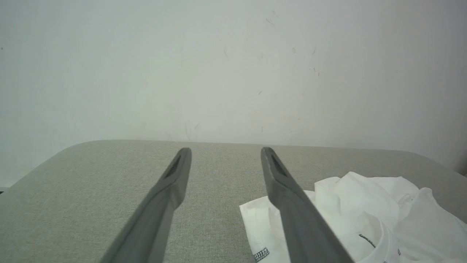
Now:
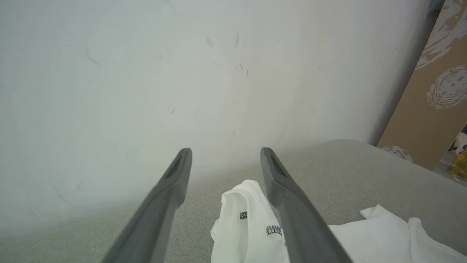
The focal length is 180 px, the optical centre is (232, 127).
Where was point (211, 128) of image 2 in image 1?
[281, 110]
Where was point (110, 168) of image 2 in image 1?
[214, 121]
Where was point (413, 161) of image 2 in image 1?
out of view
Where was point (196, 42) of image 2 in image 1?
[282, 48]
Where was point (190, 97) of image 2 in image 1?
[271, 84]
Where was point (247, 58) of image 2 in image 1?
[317, 62]
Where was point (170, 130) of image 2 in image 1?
[253, 104]
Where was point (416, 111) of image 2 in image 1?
out of view
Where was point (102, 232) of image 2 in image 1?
[211, 142]
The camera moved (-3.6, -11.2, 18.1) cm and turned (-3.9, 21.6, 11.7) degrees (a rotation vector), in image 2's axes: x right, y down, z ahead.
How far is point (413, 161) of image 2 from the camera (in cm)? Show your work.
Match in image 1: out of view, so can't triangulate
Depth ≈ 73.9 cm
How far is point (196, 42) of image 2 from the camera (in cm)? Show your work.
Match in image 1: (282, 48)
Lens distortion: small
With the camera's turn undone = (282, 48) rotated by (3.9, -21.6, -11.7) degrees = (195, 33)
Shift in y = 33 - 42 = -9 px, too small to triangulate
Depth ≈ 33.4 cm
